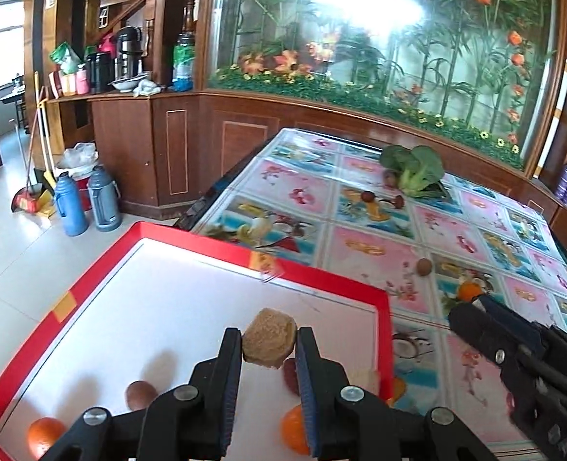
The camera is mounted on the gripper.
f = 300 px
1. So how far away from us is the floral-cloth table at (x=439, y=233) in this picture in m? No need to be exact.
0.45 m from the camera.
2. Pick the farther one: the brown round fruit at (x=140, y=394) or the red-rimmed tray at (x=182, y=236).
I'd go with the red-rimmed tray.
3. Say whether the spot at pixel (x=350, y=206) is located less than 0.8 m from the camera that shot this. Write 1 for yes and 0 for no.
1
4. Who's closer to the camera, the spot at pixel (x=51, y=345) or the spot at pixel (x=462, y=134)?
Pretty sure it's the spot at pixel (x=51, y=345).
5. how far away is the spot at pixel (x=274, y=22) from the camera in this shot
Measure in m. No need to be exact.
The depth is 1.17 m.
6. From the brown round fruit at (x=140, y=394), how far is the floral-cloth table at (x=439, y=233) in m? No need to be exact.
Estimated: 0.47 m.
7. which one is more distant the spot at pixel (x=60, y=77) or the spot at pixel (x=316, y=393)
The spot at pixel (x=60, y=77) lies farther out.
